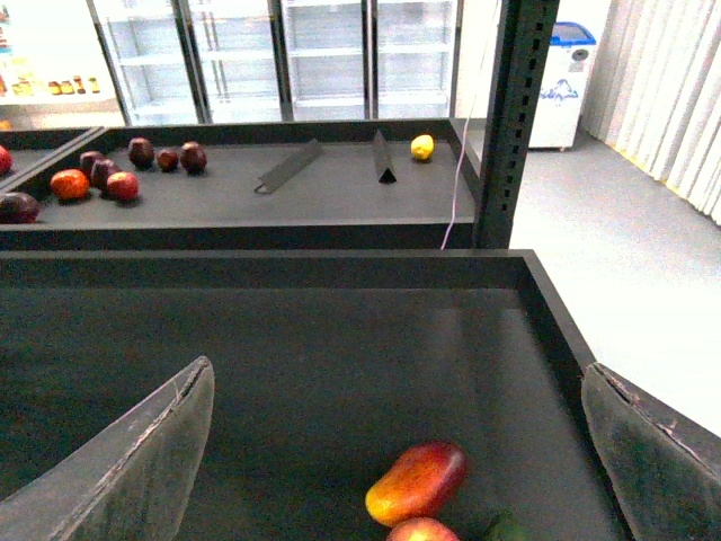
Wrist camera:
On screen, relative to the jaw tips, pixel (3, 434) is lower.
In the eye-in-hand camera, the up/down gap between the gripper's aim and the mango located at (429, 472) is 13.3in down.
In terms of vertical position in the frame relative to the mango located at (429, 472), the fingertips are further up.
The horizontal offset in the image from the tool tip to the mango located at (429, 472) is 2.5in to the right.
